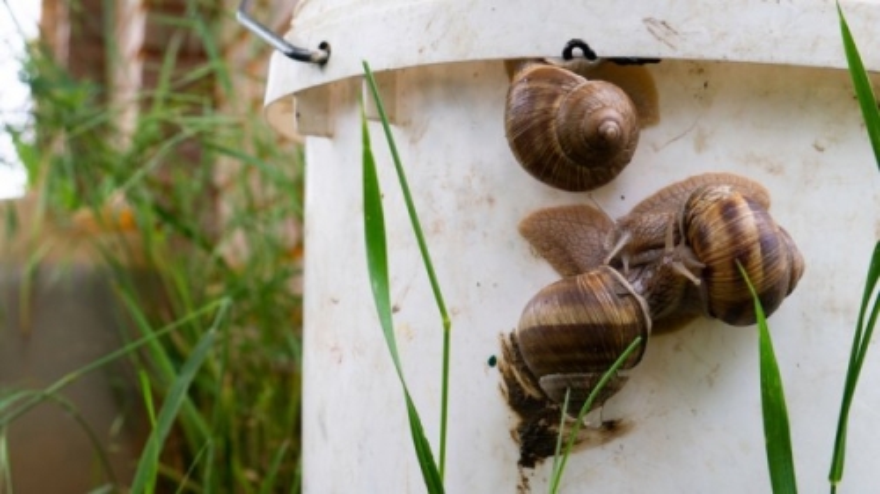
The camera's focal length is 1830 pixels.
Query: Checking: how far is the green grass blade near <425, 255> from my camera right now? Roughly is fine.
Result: 50 cm
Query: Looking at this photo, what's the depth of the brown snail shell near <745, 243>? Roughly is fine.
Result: 50 cm
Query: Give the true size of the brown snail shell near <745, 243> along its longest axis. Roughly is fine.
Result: 4 cm
